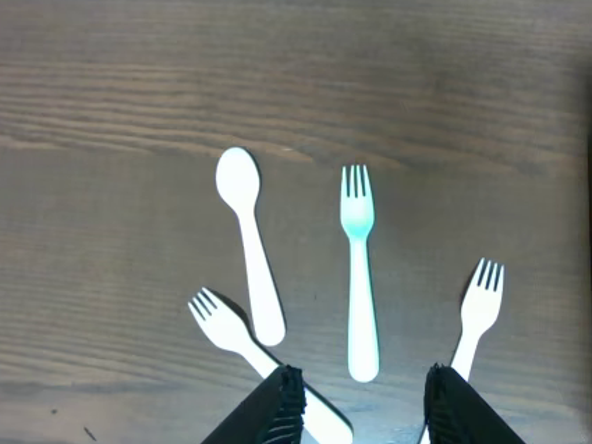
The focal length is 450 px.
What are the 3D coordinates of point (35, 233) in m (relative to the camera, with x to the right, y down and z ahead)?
(-0.210, 0.009, 0.400)

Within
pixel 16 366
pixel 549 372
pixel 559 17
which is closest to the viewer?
pixel 549 372

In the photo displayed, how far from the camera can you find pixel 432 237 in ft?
1.103

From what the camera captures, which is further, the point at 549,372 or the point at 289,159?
the point at 289,159

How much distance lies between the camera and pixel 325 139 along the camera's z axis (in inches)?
14.52

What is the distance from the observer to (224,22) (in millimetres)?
408

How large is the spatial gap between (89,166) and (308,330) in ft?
0.753

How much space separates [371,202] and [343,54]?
132 millimetres

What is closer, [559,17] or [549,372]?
[549,372]

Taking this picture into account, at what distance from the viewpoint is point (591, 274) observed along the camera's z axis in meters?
0.307

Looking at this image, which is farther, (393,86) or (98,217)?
(98,217)

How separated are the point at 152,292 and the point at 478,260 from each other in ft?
0.831

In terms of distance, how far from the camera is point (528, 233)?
0.322m

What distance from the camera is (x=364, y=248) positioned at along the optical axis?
1.125 ft

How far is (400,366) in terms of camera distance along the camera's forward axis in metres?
0.322

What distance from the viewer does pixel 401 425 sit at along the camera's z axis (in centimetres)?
31.4

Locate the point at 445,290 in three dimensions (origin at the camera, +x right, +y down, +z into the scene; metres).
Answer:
(0.112, 0.051, 0.327)

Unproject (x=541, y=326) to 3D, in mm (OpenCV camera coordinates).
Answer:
(179, 77, 308)

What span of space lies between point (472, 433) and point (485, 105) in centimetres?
33.9

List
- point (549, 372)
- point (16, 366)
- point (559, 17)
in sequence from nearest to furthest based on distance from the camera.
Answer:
point (549, 372)
point (559, 17)
point (16, 366)

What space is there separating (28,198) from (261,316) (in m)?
0.223

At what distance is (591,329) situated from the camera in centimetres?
30.0

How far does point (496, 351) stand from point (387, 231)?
0.391 feet
